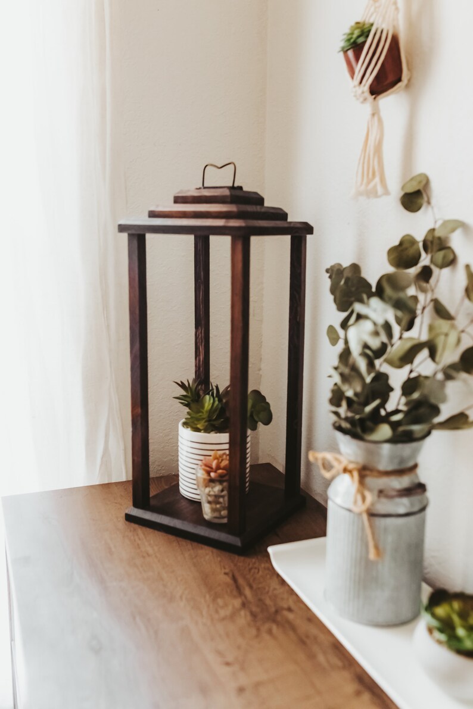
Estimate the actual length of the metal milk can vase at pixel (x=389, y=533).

0.196 meters

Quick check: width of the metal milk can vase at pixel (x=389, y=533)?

0.105 meters

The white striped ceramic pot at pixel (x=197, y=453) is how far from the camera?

1.414 meters

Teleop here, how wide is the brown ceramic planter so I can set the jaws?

0.073 meters

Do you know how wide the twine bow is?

0.070 meters

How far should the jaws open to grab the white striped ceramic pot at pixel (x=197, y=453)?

0.116 meters

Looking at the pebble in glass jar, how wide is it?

0.039 meters

